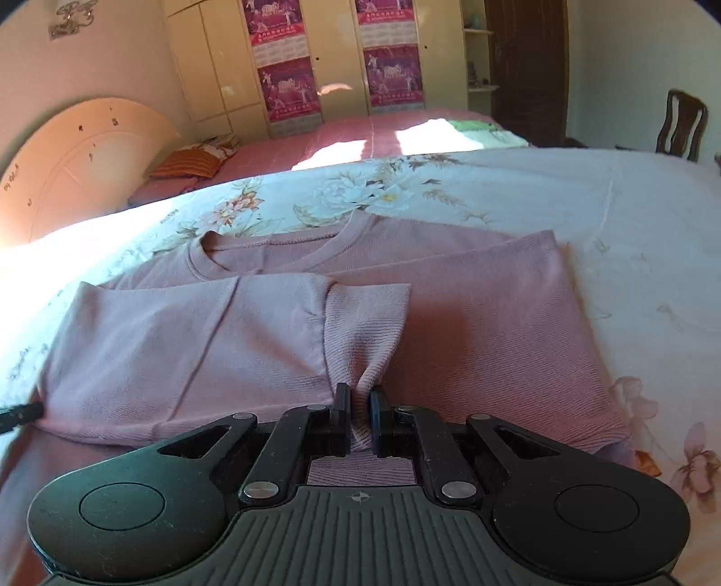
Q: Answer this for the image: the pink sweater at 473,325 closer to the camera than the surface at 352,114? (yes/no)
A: Yes.
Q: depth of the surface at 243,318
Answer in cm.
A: 23.9
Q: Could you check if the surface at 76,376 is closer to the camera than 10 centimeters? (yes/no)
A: No.
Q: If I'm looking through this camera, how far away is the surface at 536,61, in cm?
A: 204.7
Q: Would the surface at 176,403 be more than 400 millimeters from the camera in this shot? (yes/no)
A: No.
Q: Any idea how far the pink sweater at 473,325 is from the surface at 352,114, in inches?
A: 94.5
